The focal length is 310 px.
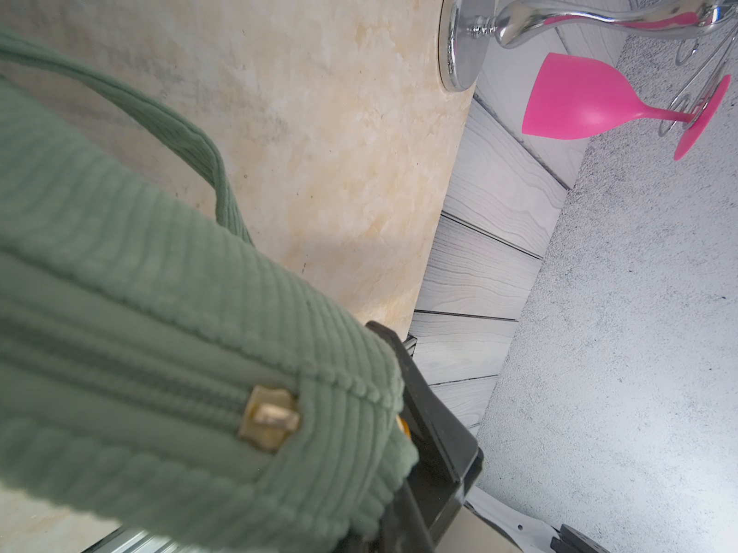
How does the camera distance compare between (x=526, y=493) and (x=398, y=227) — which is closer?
(x=398, y=227)

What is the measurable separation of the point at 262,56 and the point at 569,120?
1.097 feet

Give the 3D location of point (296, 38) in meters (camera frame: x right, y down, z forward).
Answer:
(-0.058, -0.177, 0.253)

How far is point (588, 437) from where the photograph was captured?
2.159ft

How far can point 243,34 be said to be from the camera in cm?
21.7

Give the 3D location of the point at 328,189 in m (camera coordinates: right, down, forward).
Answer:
(-0.045, -0.088, 0.341)

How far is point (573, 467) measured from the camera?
26.90 inches

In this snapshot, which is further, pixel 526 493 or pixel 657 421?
pixel 526 493

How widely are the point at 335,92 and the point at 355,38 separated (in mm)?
52

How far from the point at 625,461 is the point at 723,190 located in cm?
48.8

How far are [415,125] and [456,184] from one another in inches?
8.66

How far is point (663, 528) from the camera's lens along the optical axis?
0.579 metres

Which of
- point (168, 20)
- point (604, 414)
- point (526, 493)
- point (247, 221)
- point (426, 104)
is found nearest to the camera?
point (168, 20)

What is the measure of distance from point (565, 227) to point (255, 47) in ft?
2.144

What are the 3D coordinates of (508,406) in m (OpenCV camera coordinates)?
(0.340, 0.297, 0.755)

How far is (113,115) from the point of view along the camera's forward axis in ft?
0.555

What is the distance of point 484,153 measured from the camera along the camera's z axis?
62.1 centimetres

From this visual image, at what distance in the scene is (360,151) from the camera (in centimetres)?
36.8

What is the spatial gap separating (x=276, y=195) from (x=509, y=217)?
0.540m

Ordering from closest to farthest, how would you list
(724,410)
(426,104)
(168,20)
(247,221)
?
1. (168,20)
2. (247,221)
3. (426,104)
4. (724,410)

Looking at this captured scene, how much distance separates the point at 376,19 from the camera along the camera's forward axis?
12.71 inches

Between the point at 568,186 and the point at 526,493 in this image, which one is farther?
the point at 526,493

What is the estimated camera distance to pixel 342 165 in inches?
13.72
